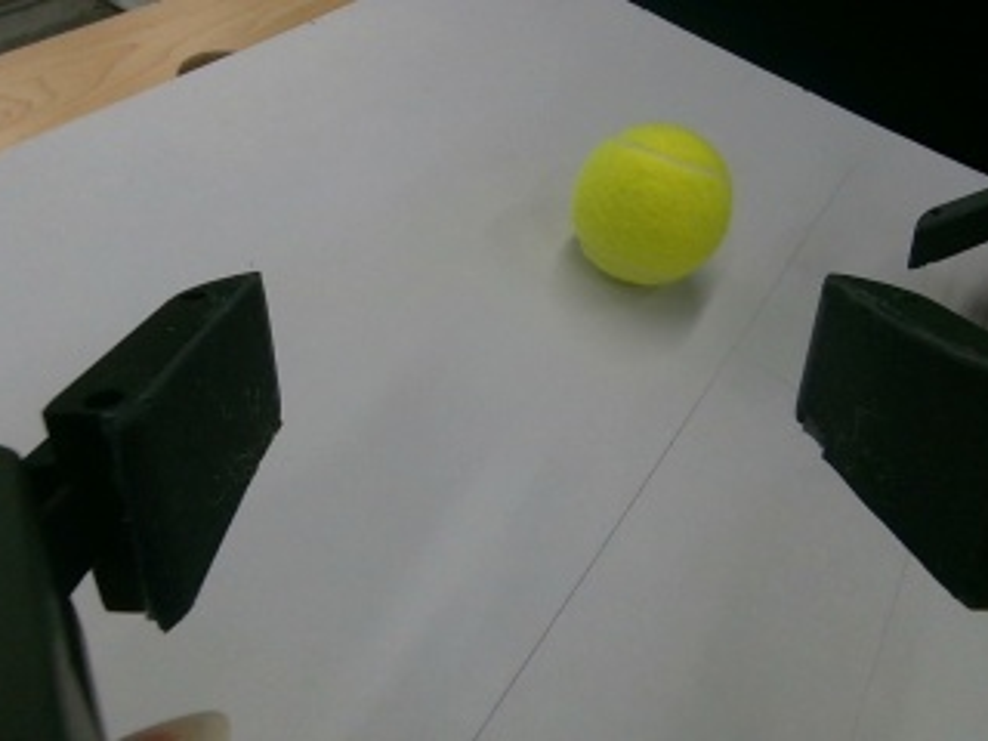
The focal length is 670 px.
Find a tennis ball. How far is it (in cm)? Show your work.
Position in the image: (653, 189)
Endpoints: (572, 203), (730, 203)
Apparent size = 730 − 572 = 158 px
True size ≈ 6.2 cm
Distance = focal length × true size ÷ apparent size = 670 × 6.2 ÷ 158 = 26.3 cm
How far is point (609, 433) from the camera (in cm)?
25.2
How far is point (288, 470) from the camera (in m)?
0.220
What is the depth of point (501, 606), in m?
0.206
